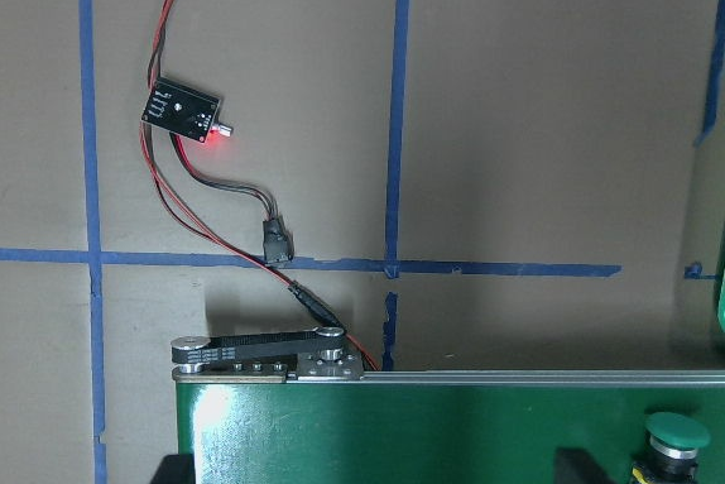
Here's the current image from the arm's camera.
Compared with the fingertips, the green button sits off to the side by 23.7 centimetres to the right.
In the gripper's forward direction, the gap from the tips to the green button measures 24.6 centimetres.
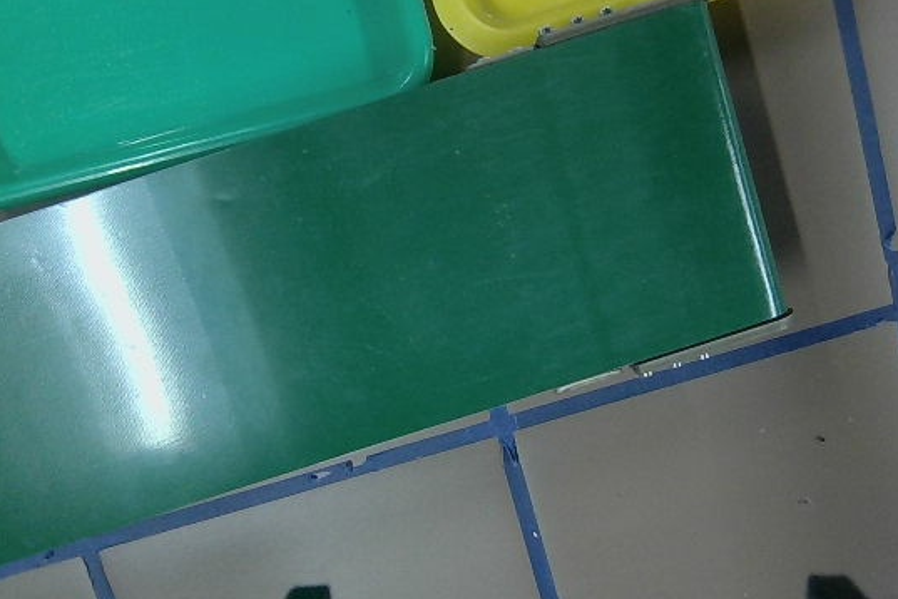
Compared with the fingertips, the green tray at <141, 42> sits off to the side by 20.1 centimetres to the left.
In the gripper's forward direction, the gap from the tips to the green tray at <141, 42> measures 25.9 centimetres.
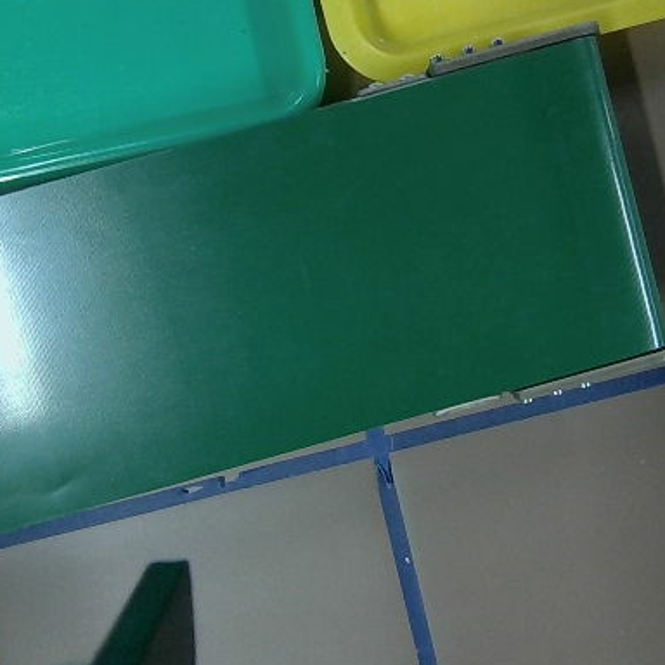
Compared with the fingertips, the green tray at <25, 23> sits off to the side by 19.5 centimetres to the left.
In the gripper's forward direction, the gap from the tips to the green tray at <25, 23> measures 28.0 centimetres.
